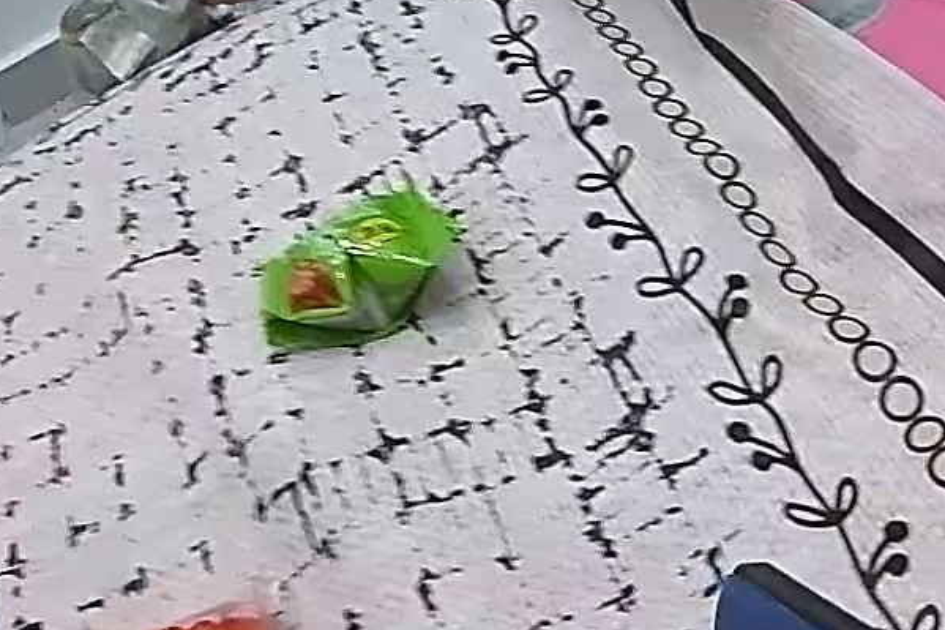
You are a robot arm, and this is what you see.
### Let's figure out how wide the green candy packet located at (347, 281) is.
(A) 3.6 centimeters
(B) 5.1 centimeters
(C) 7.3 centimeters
A

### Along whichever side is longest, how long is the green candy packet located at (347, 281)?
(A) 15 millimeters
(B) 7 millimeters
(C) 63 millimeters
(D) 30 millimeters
C

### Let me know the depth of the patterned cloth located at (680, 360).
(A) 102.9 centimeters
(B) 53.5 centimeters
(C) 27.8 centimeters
C

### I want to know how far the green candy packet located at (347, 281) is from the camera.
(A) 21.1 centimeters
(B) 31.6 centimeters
B

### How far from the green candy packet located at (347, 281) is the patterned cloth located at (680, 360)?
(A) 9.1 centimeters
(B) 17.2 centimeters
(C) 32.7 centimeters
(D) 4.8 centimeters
A

